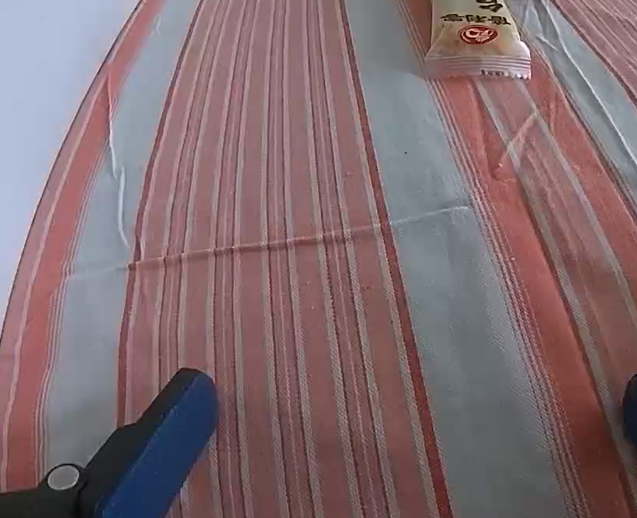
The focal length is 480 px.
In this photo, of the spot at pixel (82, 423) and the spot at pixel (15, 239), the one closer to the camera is the spot at pixel (82, 423).
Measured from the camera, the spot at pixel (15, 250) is 15.5 centimetres away.
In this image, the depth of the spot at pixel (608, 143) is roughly 13.9 centimetres.
